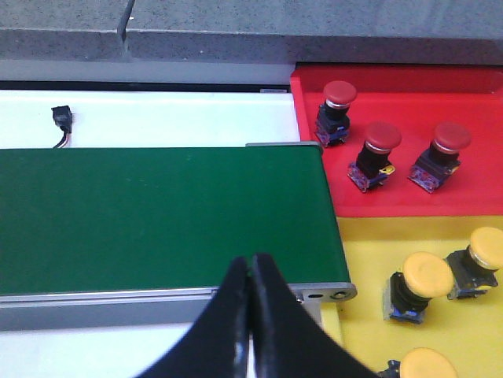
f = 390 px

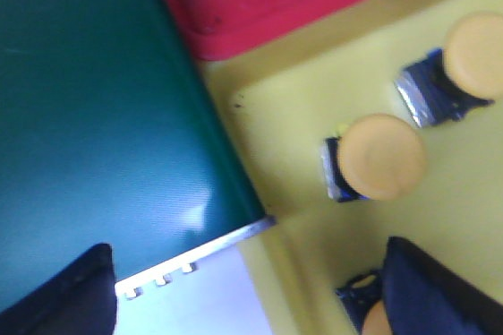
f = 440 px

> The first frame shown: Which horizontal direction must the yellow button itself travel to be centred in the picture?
left
